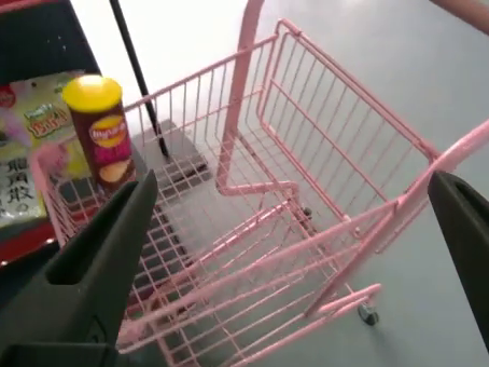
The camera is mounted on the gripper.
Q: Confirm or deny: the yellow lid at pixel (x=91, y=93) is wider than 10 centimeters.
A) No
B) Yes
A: A
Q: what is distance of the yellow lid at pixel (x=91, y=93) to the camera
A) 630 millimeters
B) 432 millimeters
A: B
